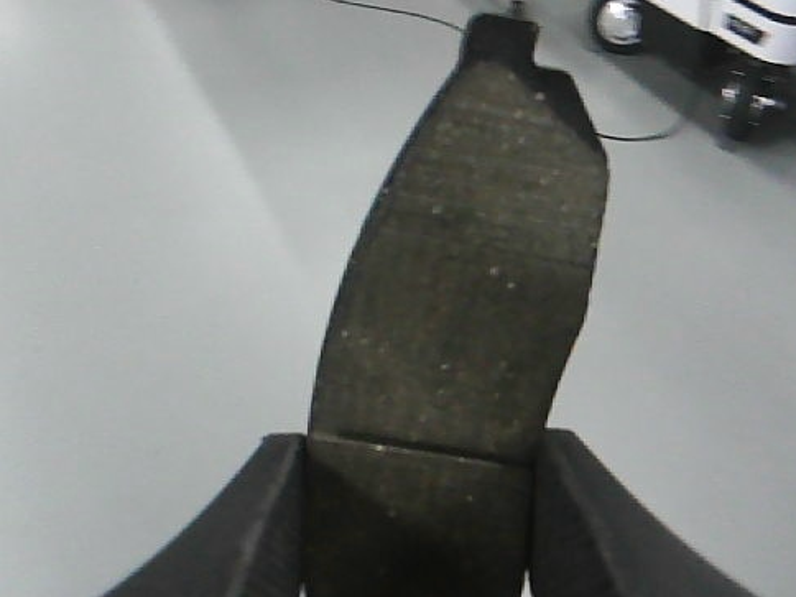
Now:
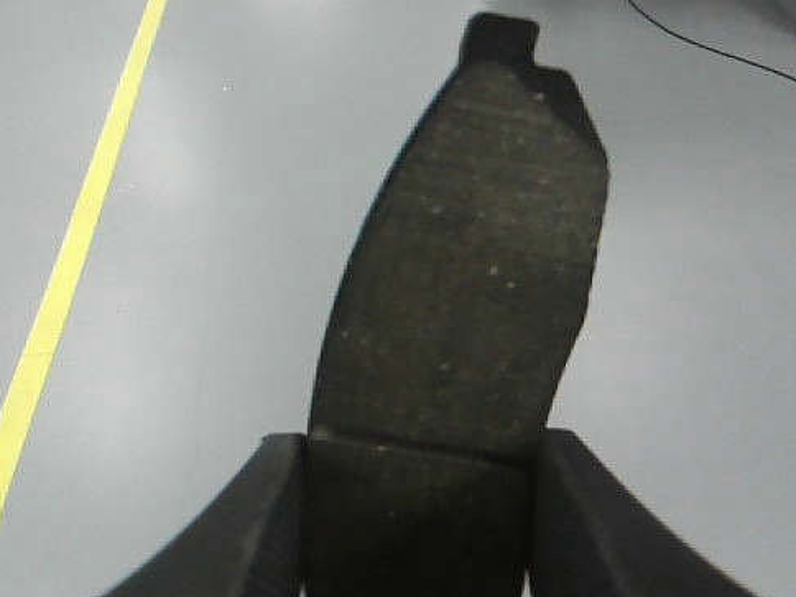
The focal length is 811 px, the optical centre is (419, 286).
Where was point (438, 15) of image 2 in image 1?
[98, 13]
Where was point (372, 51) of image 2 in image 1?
[36, 56]
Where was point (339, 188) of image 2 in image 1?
[27, 183]
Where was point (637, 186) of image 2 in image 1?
[310, 126]
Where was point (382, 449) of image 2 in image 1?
moved
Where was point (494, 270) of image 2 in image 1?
moved
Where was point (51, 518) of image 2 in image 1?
out of view
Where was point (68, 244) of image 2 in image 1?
out of view
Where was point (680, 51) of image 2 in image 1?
[329, 10]
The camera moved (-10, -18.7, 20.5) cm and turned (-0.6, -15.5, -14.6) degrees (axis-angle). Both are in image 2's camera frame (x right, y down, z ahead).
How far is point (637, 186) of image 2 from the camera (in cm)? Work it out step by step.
Same point in image 1: (310, 126)
Lens distortion: small
With the camera's turn undone = (310, 126) rotated by (0.6, 15.5, 14.6) degrees = (574, 122)
Parallax in y = 122 - 186 = -64 px
Pixels from centre = 122 - 286 = -164 px
Depth = (focal length * move down - pixels from centre * move ahead) / parallax = (811 * (-18.7) - (-164) * 20.5) / (-64) = (-15165.7 - (-3362)) / (-64) = -11803.7 / (-64) = 184.4 cm
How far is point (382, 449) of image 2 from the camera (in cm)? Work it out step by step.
Same point in image 1: it moved, so can't triangulate
Depth: about 11.9 cm
